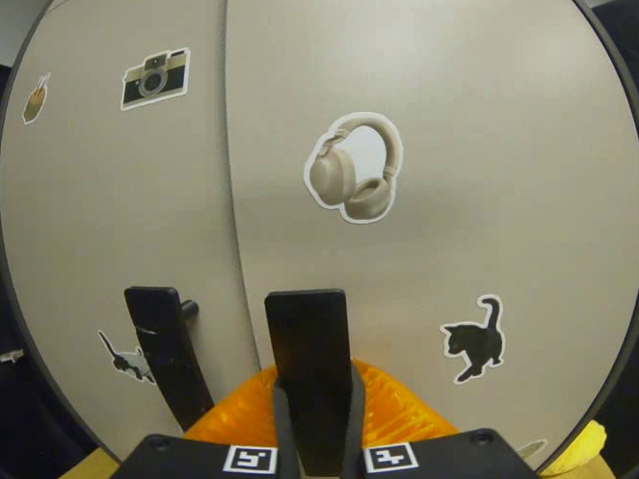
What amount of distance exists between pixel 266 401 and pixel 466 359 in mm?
108

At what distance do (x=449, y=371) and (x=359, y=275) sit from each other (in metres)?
0.083

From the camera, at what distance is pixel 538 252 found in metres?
0.131

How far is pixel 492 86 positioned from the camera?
0.122 meters

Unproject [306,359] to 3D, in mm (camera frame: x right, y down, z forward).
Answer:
(-5, 53, 112)

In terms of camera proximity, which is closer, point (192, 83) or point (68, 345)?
point (192, 83)

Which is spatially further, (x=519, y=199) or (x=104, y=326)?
(x=104, y=326)

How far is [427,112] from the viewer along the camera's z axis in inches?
5.05

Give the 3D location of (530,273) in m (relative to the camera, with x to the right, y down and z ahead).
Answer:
(0.110, 0.021, 0.133)

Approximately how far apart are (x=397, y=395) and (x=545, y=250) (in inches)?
4.38

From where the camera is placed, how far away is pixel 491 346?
140 millimetres

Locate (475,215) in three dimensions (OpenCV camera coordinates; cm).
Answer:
(7.4, -1.2, 13.3)

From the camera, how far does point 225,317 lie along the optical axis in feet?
0.501

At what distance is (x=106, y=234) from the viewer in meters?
0.155

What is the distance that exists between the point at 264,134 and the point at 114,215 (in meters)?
0.105

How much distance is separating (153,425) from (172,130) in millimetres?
247

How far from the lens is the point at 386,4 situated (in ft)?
0.394

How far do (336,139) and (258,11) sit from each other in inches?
4.12

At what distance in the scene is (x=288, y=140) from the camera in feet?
0.449

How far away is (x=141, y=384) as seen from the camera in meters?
0.171
